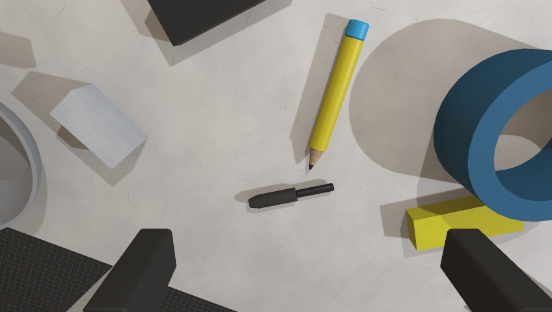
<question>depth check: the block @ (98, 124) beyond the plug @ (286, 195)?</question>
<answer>no</answer>
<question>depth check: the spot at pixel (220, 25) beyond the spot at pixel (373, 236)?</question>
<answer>no</answer>
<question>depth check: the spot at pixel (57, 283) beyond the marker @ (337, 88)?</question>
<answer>yes</answer>
